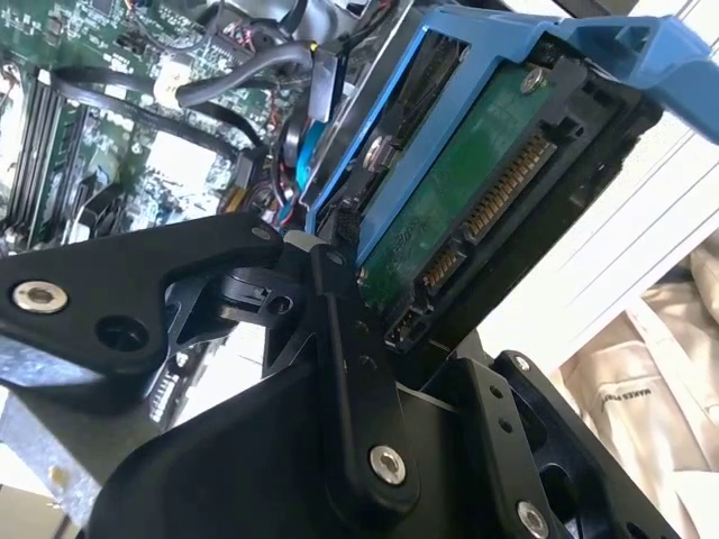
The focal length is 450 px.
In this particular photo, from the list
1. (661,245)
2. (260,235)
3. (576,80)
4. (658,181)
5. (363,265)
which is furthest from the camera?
(661,245)

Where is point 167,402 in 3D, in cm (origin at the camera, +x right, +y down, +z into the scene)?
(-17.0, 12.0, 39.5)

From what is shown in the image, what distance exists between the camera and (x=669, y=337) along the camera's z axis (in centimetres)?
55.3

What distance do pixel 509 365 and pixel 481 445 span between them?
40mm

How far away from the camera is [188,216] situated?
37.8 cm

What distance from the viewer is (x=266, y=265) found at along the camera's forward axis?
103mm

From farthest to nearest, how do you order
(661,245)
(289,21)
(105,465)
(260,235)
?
1. (661,245)
2. (289,21)
3. (260,235)
4. (105,465)

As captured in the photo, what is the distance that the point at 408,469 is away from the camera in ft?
0.21

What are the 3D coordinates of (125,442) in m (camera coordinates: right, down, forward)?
(-0.033, 0.025, 0.062)

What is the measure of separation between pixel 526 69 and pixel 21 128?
1.241 feet

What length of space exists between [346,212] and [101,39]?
10.80 inches

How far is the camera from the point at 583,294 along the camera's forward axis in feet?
1.48

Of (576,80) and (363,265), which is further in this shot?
(363,265)

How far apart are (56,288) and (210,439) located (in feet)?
0.11

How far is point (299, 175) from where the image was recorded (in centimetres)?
26.6

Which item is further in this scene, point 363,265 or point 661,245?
point 661,245

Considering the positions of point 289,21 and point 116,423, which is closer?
point 116,423

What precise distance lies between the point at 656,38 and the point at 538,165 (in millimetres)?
27

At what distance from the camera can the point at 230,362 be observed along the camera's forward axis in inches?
10.82

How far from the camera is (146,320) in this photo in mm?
68

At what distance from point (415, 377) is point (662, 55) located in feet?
0.27

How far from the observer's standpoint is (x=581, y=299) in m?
0.45

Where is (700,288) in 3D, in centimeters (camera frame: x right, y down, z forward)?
(53.5, 3.1, 68.8)
